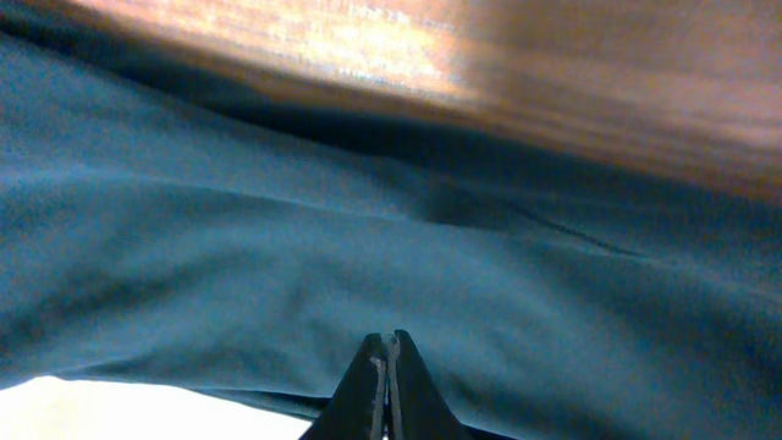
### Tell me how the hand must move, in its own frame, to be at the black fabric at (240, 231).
left 59 millimeters, up 1 millimeter, forward 69 millimeters

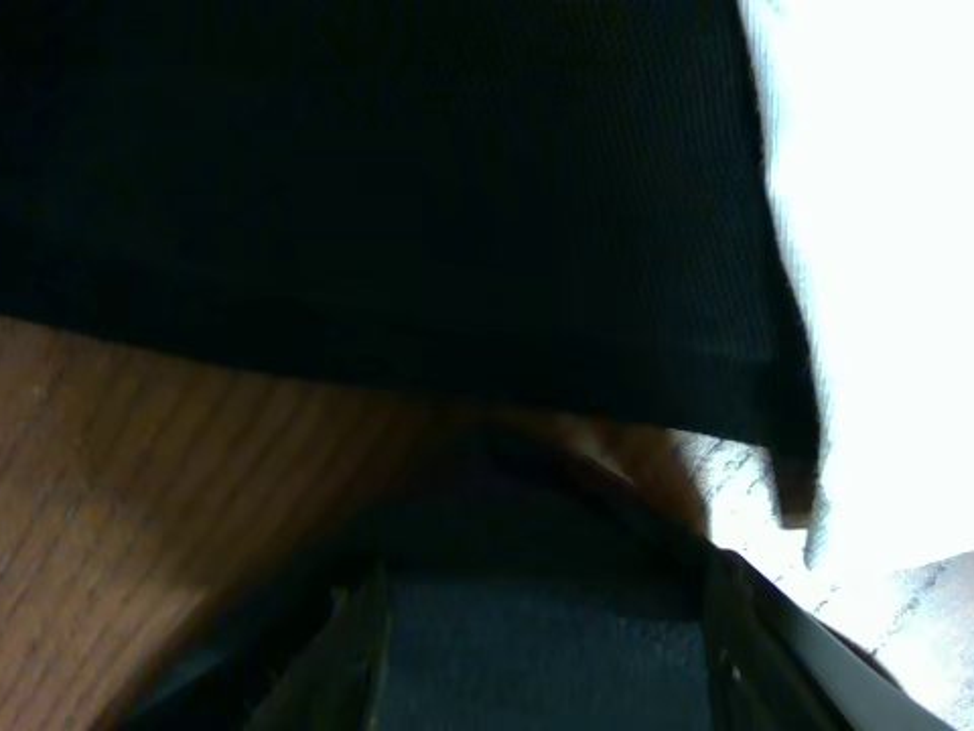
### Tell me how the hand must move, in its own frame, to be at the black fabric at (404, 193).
left 15 millimeters, up 58 millimeters, forward 2 millimeters

